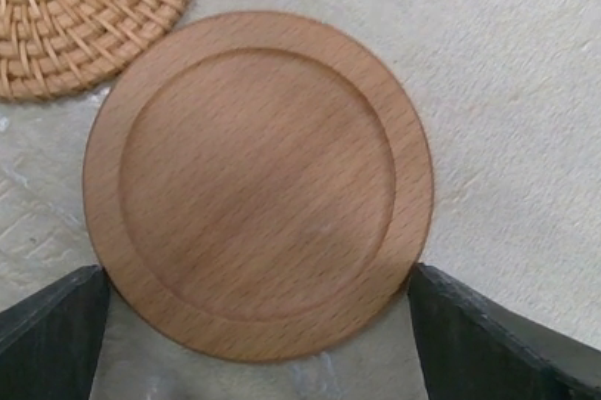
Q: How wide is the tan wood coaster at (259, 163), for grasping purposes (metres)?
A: 0.088
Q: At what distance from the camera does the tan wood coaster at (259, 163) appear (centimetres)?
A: 14.8
